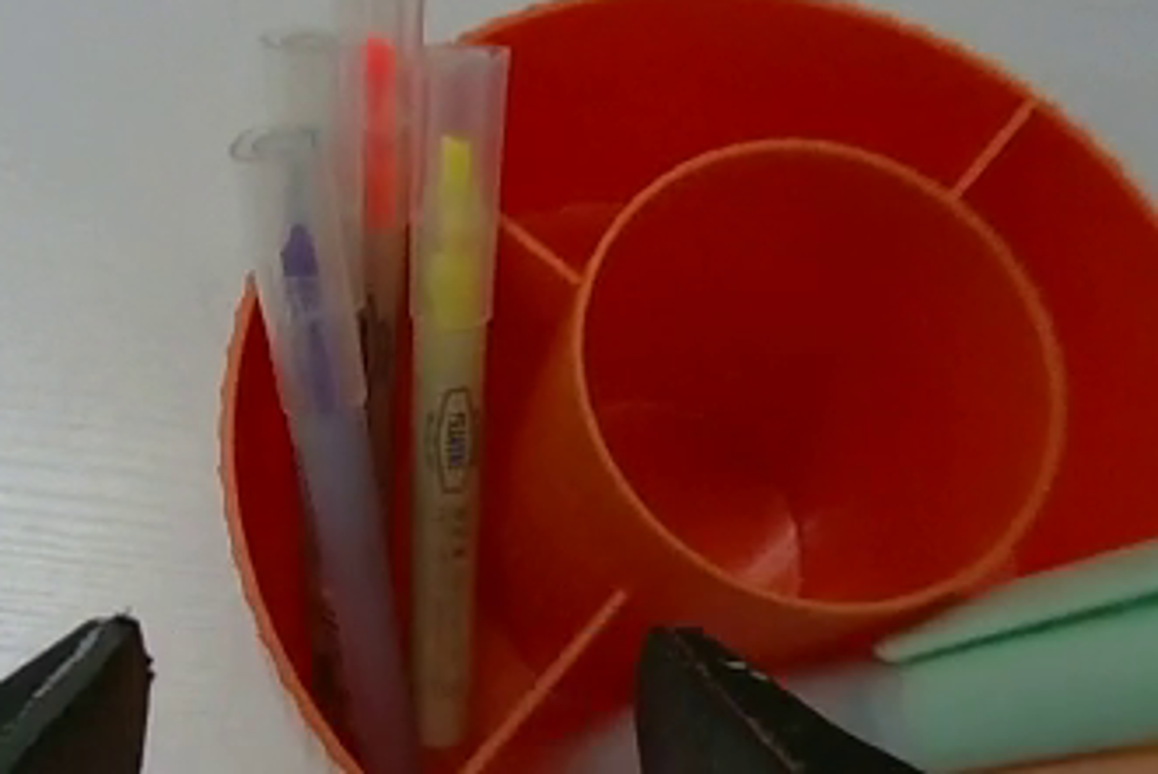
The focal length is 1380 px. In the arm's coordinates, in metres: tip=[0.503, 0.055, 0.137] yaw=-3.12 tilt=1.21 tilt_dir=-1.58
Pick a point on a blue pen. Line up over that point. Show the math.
Blue pen: pixel (351, 604)
Going straight down, the gripper lands at: (361, 733)
Gap right in the picture ≈ -0.002 m
Gap up in the picture ≈ 0.015 m
Picture right, in the arm's axes = (cos(yaw), sin(yaw)) = (cos(-3.12), sin(-3.12)) = (-1.000, -0.022)
Picture up, in the arm's axes = (-sin(yaw), cos(yaw)) = (0.022, -1.000)
Move = gap right × picture right + gap up × picture up = -0.002 × (-1.000, -0.022) + 0.015 × (0.022, -1.000) = (0.002, -0.015) m
Target = tip + move = (0.503, 0.055) + (0.002, -0.015) = (0.505, 0.040) m
Length of the move = √(0.002² + (-0.015)²) = 0.015 m
Lined up to begin with (within 0.02 m)? 0.015 < 0.02, so yes
